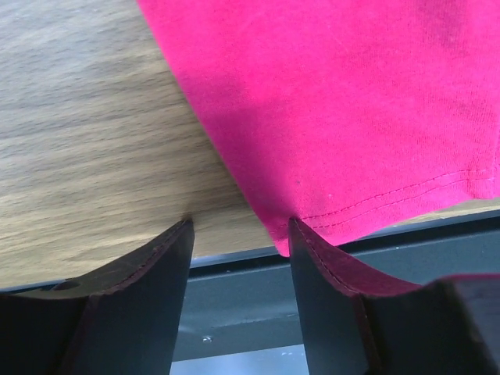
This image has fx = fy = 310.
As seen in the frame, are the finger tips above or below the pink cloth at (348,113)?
Below
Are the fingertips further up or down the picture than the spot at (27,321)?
Up
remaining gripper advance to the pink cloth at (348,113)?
0.009 m
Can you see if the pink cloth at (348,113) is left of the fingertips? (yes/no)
No
